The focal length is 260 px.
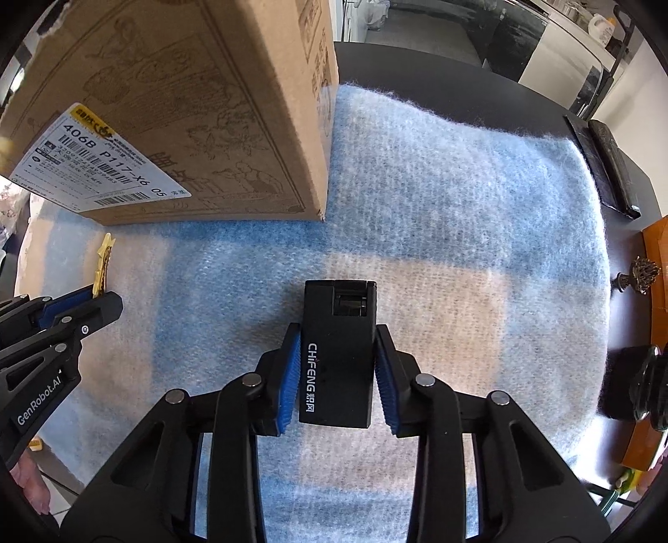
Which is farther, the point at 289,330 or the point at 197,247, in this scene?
the point at 197,247

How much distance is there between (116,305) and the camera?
0.383 ft

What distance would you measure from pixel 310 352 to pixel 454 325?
72mm

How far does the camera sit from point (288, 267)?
0.426 ft

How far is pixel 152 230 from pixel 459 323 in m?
0.192

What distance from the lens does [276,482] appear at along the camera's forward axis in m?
0.100

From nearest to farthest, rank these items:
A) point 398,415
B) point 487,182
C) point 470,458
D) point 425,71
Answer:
point 398,415 < point 470,458 < point 487,182 < point 425,71

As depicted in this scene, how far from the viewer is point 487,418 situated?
0.192ft

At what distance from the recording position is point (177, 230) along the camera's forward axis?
0.137 meters

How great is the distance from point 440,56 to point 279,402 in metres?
0.360

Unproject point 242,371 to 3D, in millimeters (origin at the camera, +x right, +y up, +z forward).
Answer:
(-48, -54, 118)

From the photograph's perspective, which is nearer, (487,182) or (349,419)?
(349,419)

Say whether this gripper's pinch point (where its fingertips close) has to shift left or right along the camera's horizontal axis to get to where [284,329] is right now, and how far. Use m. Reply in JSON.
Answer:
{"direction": "left", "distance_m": 0.026}

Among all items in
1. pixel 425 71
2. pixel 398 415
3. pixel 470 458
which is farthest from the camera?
pixel 425 71

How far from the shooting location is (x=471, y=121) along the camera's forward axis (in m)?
0.183

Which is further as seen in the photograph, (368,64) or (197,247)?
(368,64)

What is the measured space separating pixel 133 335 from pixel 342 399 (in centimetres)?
13.4

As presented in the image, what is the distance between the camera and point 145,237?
13.7cm

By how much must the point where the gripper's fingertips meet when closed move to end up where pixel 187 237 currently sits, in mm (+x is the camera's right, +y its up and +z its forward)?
(-90, 53, 7)

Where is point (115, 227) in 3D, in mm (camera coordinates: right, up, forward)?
(-167, 30, 141)

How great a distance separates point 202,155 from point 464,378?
0.492 feet

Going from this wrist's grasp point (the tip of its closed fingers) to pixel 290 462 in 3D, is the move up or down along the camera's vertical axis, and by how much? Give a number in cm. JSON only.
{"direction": "down", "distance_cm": 6.6}

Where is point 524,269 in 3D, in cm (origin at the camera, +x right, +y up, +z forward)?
(10.8, -0.2, 11.8)

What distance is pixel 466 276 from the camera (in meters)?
0.121

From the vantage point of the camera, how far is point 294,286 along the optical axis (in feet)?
0.418

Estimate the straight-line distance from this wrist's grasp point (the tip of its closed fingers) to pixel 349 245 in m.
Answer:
0.047

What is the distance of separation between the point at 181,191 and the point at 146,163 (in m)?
0.026
